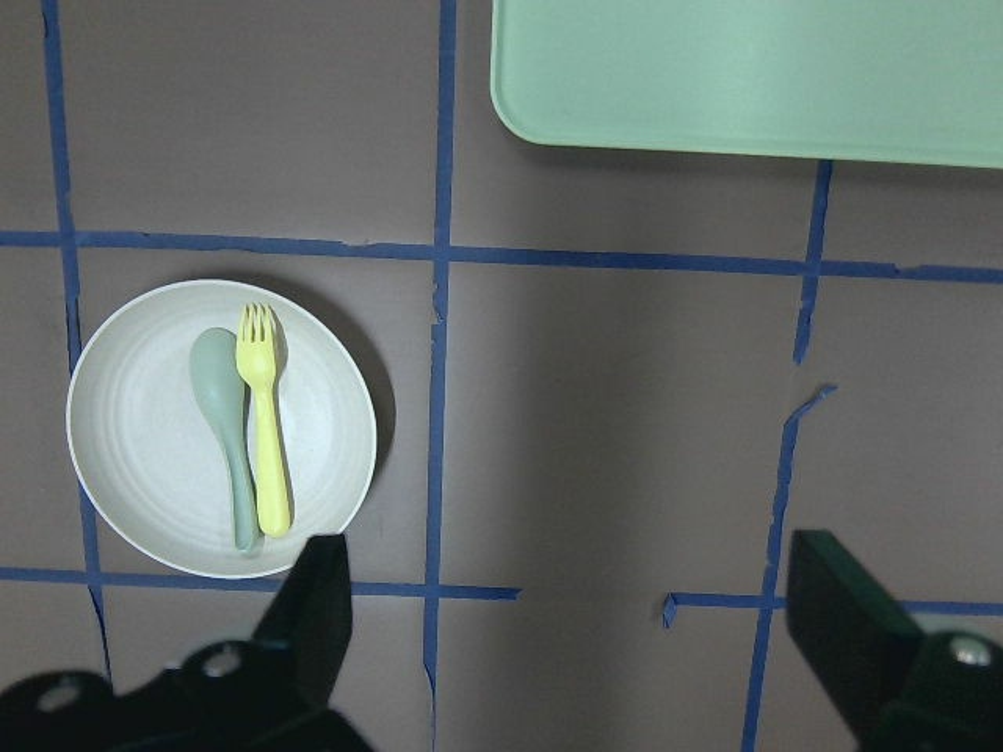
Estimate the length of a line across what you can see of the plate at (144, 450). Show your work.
True span: about 19.6 cm
Opposite edges: (99, 509), (341, 344)
Span in the image = sqrt((341 - 99)^2 + (509 - 344)^2) = 293 px
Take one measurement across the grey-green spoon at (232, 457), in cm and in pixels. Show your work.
True span: about 14.6 cm
Opposite edges: (207, 329), (250, 546)
Span in the image = sqrt((250 - 207)^2 + (546 - 329)^2) = 221 px
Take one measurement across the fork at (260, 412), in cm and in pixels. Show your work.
True span: about 15.3 cm
Opposite edges: (252, 304), (270, 535)
Span in the image = sqrt((270 - 252)^2 + (535 - 304)^2) = 232 px
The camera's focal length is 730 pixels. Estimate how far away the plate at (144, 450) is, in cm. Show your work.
Distance from the camera = focal length * true span / span in the image = 730 * 19.6 / 293 = 48.8 cm
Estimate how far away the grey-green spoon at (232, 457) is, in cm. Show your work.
Distance from the camera = focal length * true span / span in the image = 730 * 14.6 / 221 = 48.2 cm
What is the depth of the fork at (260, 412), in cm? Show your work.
Distance from the camera = focal length * true span / span in the image = 730 * 15.3 / 232 = 48.1 cm
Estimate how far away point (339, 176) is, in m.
0.45
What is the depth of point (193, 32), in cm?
43.4
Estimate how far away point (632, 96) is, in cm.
44.1
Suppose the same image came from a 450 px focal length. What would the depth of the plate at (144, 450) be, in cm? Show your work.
Distance from the camera = focal length * true span / span in the image = 450 * 19.6 / 293 = 30.1 cm
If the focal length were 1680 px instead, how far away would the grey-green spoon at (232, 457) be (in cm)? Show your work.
Distance from the camera = focal length * true span / span in the image = 1680 * 14.6 / 221 = 111.0 cm
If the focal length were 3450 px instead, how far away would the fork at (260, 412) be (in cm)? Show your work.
Distance from the camera = focal length * true span / span in the image = 3450 * 15.3 / 232 = 227.5 cm
